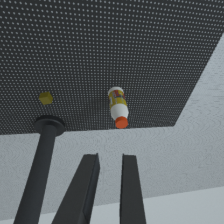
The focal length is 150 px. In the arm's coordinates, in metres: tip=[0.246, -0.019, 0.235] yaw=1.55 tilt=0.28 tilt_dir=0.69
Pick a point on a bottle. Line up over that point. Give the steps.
Bottle: pixel (118, 106)
Spot straight below the gripper: (95, 16)
Offset right in the picture ≈ 0.029 m
Offset up in the picture ≈ -0.166 m
Picture right, in the arm's axes = (cos(yaw), sin(yaw)) = (cos(1.55), sin(1.55)) = (0.021, 1.000)
Picture up, in the arm's axes = (-sin(yaw), cos(yaw)) = (-1.000, 0.021)
Move = offset right × picture right + offset up × picture up = 0.029 × (0.021, 1.000) + (-0.166) × (-1.000, 0.021) = (0.167, 0.026) m
Goal = tip + move = (0.246, -0.019) + (0.167, 0.026) = (0.413, 0.007) m
Distance to move = √(0.167² + 0.026²) = 0.169 m
Lined up before the move (within 0.02 m)? 0.169 ≥ 0.02, so no
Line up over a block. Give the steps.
Block: pixel (46, 98)
Spot straight below the gripper: (95, 16)
Offset right in the picture ≈ -0.154 m
Offset up in the picture ≈ -0.168 m
Picture right, in the arm's axes = (cos(yaw), sin(yaw)) = (cos(1.55), sin(1.55)) = (0.021, 1.000)
Picture up, in the arm's axes = (-sin(yaw), cos(yaw)) = (-1.000, 0.021)
Move = offset right × picture right + offset up × picture up = -0.154 × (0.021, 1.000) + (-0.168) × (-1.000, 0.021) = (0.165, -0.158) m
Goal = tip + move = (0.246, -0.019) + (0.165, -0.158) = (0.411, -0.177) m
Distance to move = √(0.165² + (-0.158)²) = 0.228 m
Lined up before the move (within 0.02 m)? 0.228 ≥ 0.02, so no
